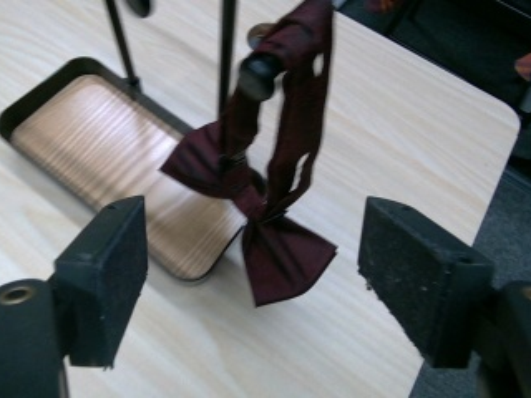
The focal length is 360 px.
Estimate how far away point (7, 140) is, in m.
0.272
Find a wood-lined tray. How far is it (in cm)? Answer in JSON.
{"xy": [88, 128], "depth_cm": 29.7}
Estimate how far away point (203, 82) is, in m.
0.338
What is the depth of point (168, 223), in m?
0.272
